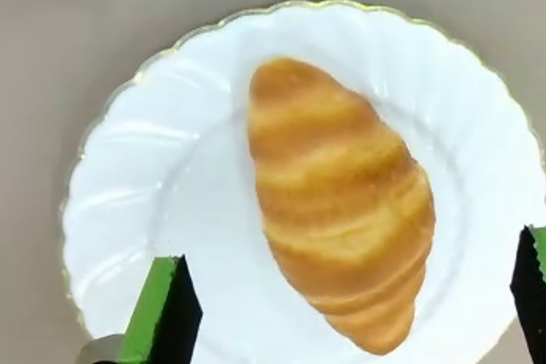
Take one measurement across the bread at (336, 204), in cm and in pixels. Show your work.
Real size ≈ 6.6 cm
Opposite edges: (263, 219), (428, 186)
Size in pixels = √((428 - 263)² + (219 - 186)²) = 168 px
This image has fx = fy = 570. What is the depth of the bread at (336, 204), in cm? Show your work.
Distance = focal length × real size / size in pixels = 570 × 6.6 / 168 = 22.4 cm
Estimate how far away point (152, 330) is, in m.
0.111
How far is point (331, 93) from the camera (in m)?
0.214
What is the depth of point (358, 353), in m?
0.267
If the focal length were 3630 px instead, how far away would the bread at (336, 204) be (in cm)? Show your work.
Distance = focal length × real size / size in pixels = 3630 × 6.6 / 168 = 142.6 cm
